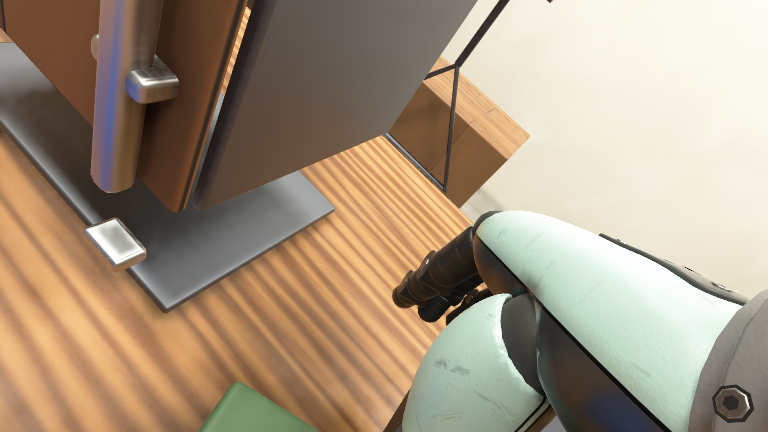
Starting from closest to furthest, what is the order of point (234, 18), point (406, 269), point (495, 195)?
point (234, 18) → point (406, 269) → point (495, 195)

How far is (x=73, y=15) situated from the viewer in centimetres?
15.5

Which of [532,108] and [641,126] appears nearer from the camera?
[641,126]

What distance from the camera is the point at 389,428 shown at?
20.9 cm

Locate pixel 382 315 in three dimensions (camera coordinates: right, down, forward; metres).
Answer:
(-0.001, 0.088, 0.344)

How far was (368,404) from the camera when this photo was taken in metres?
0.286

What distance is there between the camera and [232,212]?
316 mm

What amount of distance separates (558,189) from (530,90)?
521mm

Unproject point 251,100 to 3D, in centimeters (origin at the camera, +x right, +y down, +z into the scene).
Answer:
(-5.0, -4.4, 14.8)

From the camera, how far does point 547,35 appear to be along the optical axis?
1.780 metres

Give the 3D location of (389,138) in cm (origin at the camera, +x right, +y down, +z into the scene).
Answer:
(1.9, -26.7, 134.5)

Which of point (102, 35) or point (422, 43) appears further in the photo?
point (422, 43)

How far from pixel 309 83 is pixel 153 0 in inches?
2.58

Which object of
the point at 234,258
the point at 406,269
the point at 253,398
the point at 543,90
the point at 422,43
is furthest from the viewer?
the point at 543,90

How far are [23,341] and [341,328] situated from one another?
192 mm

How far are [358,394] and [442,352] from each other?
0.727 feet

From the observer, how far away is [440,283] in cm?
16.9

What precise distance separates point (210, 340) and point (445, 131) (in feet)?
3.850

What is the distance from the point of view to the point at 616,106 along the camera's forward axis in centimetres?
174.9

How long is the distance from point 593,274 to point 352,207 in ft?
1.141

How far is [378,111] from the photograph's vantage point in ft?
0.868

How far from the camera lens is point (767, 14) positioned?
1.413 meters

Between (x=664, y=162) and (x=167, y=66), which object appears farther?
(x=664, y=162)
